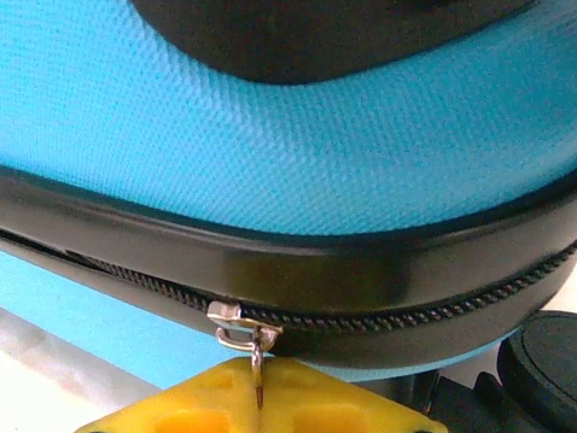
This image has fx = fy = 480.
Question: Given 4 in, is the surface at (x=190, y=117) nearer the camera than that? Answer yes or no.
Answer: yes

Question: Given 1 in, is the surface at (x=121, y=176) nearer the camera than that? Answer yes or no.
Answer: no

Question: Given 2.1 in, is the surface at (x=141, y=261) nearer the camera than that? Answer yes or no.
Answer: no

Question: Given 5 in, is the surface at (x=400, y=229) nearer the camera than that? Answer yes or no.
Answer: yes

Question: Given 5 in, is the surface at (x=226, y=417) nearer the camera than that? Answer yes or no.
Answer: yes

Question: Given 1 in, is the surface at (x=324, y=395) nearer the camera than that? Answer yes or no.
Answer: no

